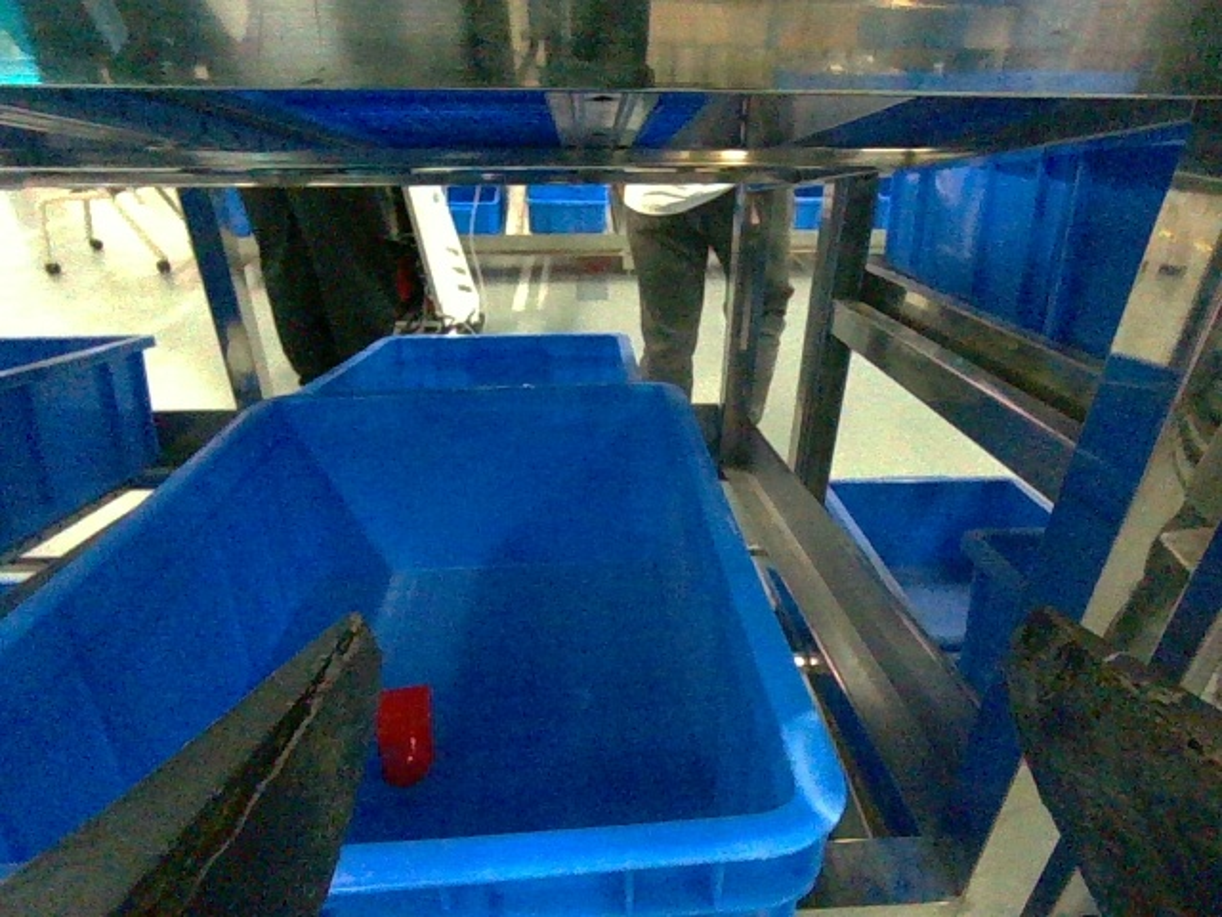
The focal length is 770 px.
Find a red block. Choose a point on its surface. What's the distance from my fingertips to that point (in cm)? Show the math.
Where the fingertips would meet: pixel (690, 650), depth ≈ 10.1 cm
Red block: pixel (403, 734), depth ≈ 44.2 cm
Forward = object depth − fingertip depth = 44.2 − 10.1 = 34.1 cm
Right of the fingertips ≈ -13.5 cm
Down from the fingertips ≈ 12.6 cm
Distance = √(forward² + right² + down²) = √(34.1² + (-13.5)² + 12.6²) = 38.8 cm
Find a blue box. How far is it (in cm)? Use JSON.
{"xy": [575, 870], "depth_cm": 21.6}
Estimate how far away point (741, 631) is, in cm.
32.9
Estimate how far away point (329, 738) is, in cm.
8.7
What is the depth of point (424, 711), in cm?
46.2
